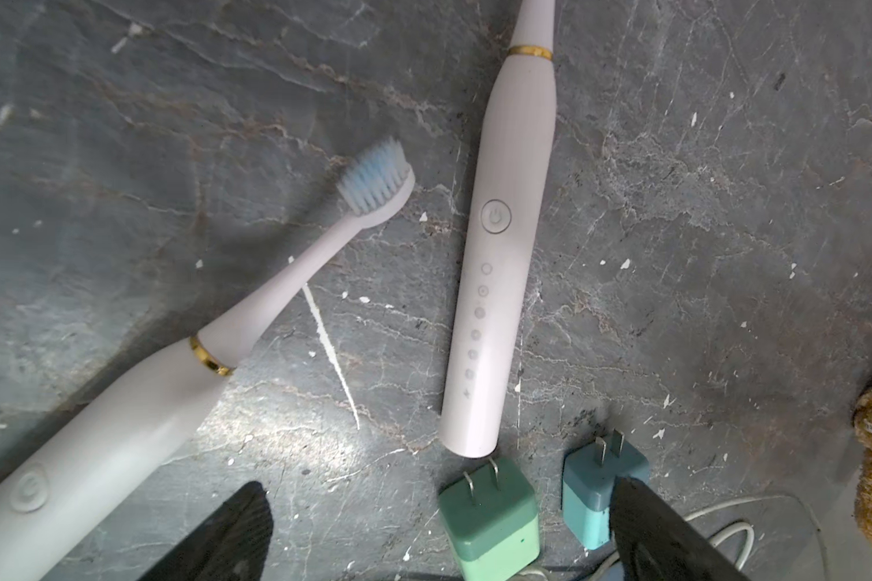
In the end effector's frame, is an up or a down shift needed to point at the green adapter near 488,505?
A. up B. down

B

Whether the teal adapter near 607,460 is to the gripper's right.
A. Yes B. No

A

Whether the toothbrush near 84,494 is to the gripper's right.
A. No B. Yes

A

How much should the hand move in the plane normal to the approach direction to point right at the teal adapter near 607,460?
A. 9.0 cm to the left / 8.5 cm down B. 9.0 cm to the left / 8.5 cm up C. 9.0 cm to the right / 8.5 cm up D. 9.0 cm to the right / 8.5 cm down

D

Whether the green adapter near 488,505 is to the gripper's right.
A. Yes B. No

A

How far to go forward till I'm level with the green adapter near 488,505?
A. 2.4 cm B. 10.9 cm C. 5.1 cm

C

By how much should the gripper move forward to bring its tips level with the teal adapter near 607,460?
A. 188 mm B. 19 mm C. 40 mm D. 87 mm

D

